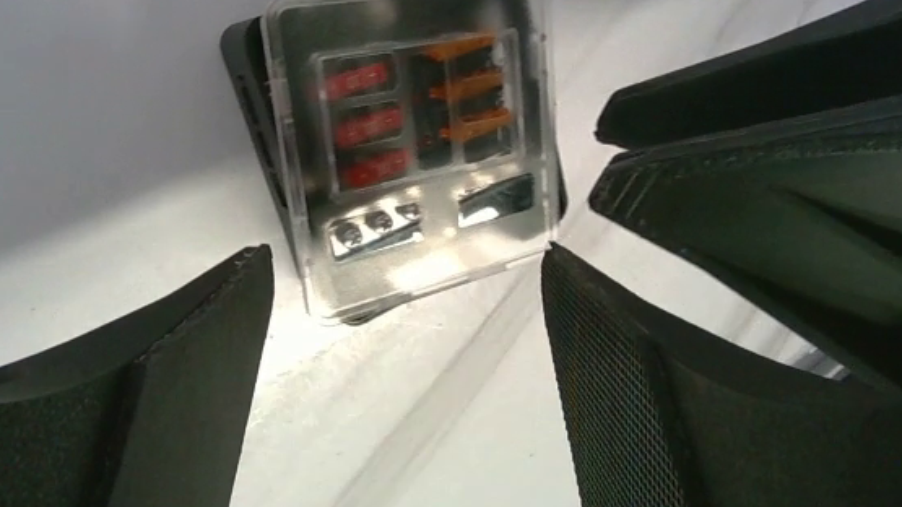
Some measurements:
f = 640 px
Looking through the camera, the red fuse seen at (379,124) is about 171 mm away.
